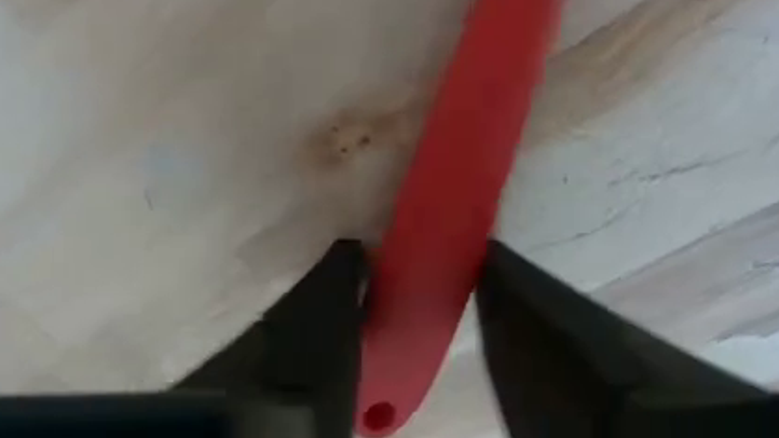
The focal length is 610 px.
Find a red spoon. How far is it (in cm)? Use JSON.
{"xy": [474, 135], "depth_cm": 7.3}
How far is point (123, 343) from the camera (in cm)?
10.7
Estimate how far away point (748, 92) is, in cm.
7.7
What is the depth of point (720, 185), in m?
0.084
